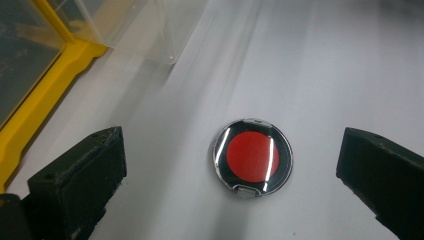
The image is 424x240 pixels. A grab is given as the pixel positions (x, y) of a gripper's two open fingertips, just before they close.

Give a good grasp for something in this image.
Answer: [[208, 128], [299, 188]]

